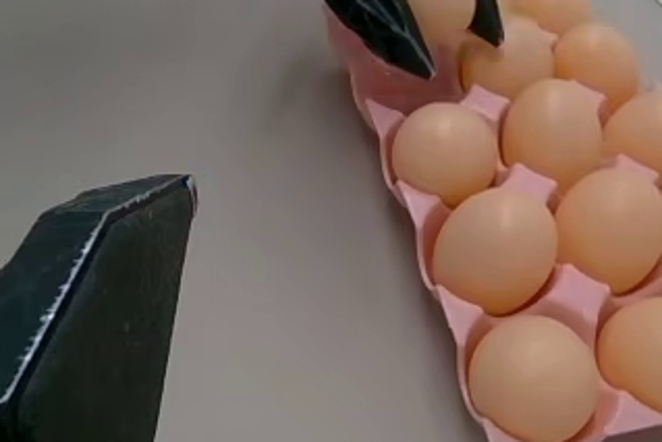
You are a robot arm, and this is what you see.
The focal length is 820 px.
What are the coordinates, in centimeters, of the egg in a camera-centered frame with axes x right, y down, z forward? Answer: (4.2, 6.3, 24.2)
